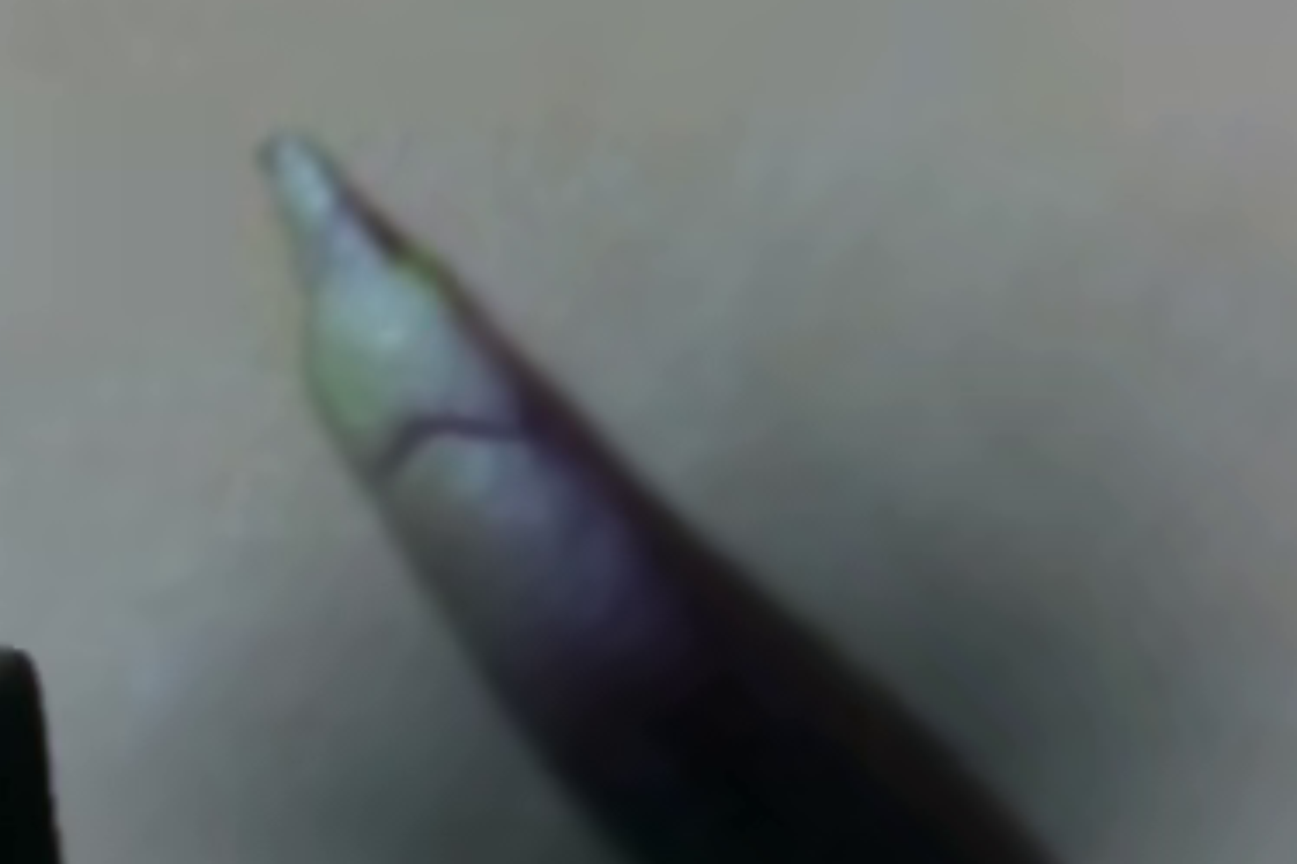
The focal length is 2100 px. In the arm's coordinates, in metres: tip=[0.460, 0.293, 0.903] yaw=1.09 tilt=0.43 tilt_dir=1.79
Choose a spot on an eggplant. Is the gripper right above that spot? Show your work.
Eggplant: pixel (650, 681)
Spot straight below the gripper: (373, 406)
Gap right in the image ≈ 0.031 m
Gap up in the image ≈ -0.034 m
Image right, in the arm's axes = (cos(yaw), sin(yaw)) = (cos(1.09), sin(1.09)) = (0.462, 0.887)
Image up, in the arm's axes = (-sin(yaw), cos(yaw)) = (-0.887, 0.462)
Move = gap right · image right + gap up · image up = 0.031 · (0.462, 0.887) + (-0.034) · (-0.887, 0.462) = (0.044, 0.012) m
Target = tip + move = (0.460, 0.293) + (0.044, 0.012) = (0.504, 0.305) m
Distance to move = √(0.044² + 0.012²) = 0.046 m
Lined up (within 0.02 m)? 0.046 ≥ 0.02, so no
